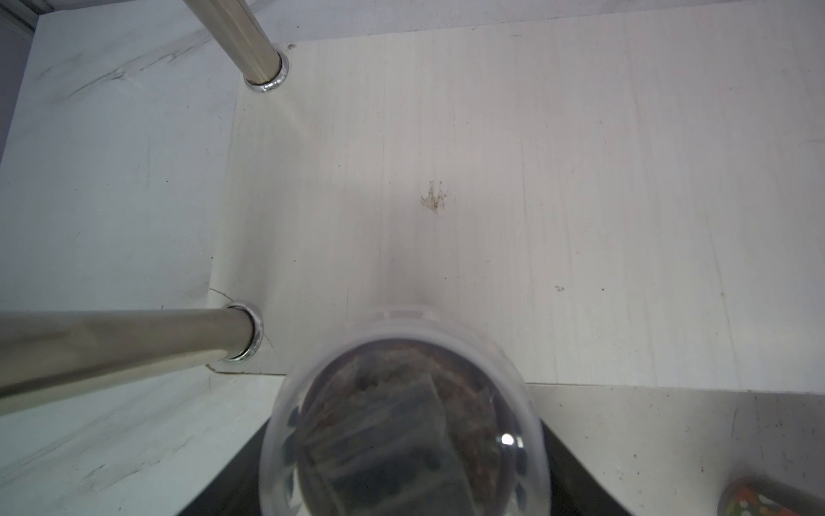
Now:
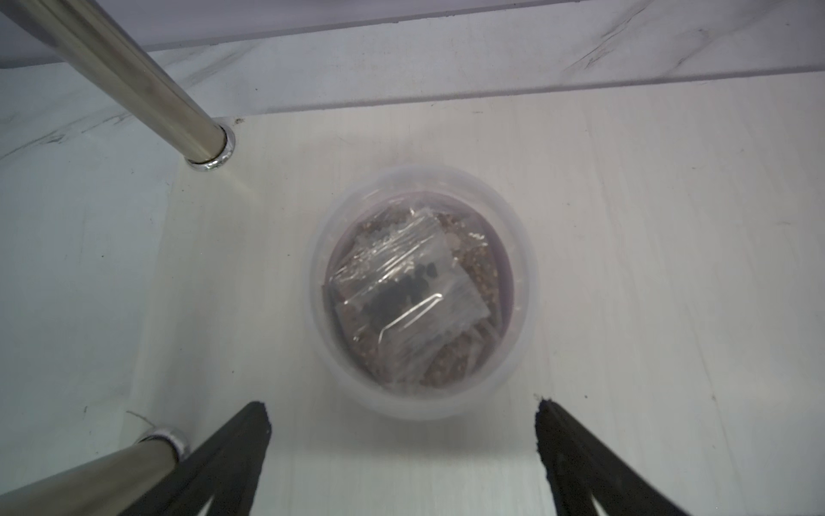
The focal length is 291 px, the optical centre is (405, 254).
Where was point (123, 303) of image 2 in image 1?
[187, 222]
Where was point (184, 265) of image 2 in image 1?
[249, 174]
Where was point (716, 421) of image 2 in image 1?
[722, 313]
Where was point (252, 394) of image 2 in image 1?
[309, 280]
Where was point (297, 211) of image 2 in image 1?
[346, 128]
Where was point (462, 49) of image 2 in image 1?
out of view
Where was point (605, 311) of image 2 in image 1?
[627, 218]
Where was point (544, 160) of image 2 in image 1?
[579, 81]
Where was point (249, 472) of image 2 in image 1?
on the gripper
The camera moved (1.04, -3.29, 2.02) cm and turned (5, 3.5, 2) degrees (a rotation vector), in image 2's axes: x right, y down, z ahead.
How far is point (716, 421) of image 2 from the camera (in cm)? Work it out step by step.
In image 1: (722, 313)
Lens distortion: small, but non-square pixels can throw off triangulation
Depth ≈ 12.3 cm
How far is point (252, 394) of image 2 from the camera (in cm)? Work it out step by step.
In image 1: (309, 280)
Lens distortion: small
Corrected for the turn = (309, 280) rotated by (-5, -3.5, -2) degrees = (289, 311)
Disparity in y = 311 − 394 = -83 px
Pixels from centre = 311 − 254 = 57 px
Depth = (focal length × move down − pixels from centre × move ahead) / disparity = (291 × (-3.29) − 57 × 2.02) / (-83) = (-957.39 − 115.14) / (-83) = -1072.53 / (-83) = 12.9 cm
